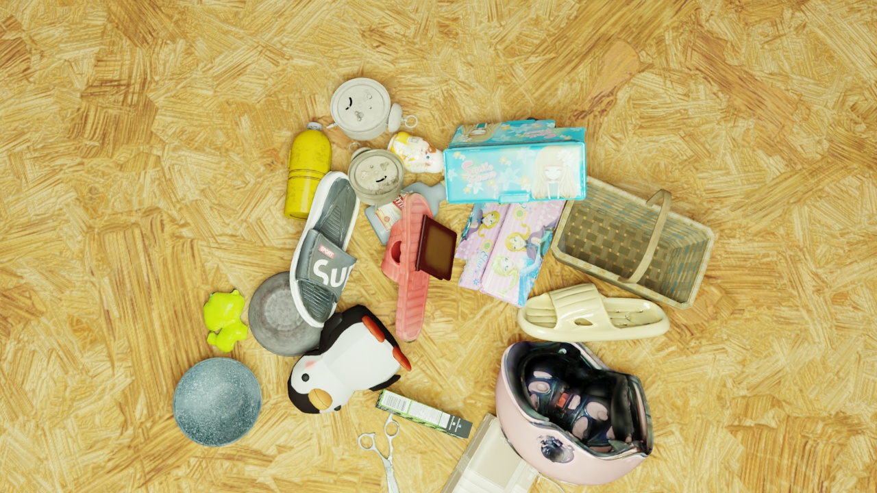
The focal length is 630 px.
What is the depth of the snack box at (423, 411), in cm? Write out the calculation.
Opposite edges: (378, 397), (470, 432)
Real span ≈ 15.7 cm
Apparent span = √((470 − 378)² + (432 − 397)²) = 98 px
Distance from the camera = focal length × real span / apparent span = 630 × 15.7 / 98 = 100.9 cm
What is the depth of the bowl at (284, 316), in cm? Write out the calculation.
Opposite edges: (260, 284), (302, 355)
Real span ≈ 13.4 cm
Apparent span = √((302 − 260)² + (355 − 284)²) = 82 px
Distance from the camera = focal length × real span / apparent span = 630 × 13.4 / 82 = 103.0 cm
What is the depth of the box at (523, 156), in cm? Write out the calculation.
Opposite edges: (444, 164), (586, 158)
Real span ≈ 23.2 cm
Apparent span = √((586 − 444)² + (164 − 158)²) = 142 px
Distance from the camera = focal length × real span / apparent span = 630 × 23.2 / 142 = 102.9 cm
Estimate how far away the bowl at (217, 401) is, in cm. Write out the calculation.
Opposite edges: (217, 357), (217, 446)
Real span ≈ 14.3 cm
Apparent span = 446 − 357 = 89 px
Distance from the camera = focal length × real span / apparent span = 630 × 14.3 / 89 = 101.2 cm
